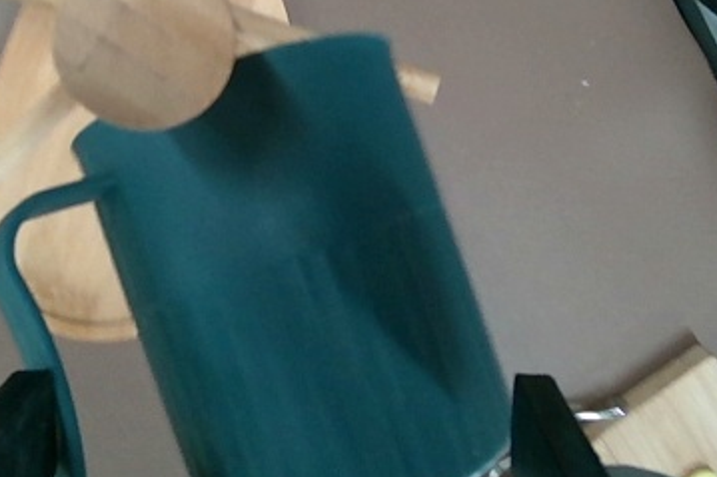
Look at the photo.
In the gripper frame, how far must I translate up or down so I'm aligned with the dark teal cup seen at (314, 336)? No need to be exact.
up by 27 millimetres
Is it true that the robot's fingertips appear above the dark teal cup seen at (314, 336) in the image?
no
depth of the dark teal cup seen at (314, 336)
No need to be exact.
138 millimetres
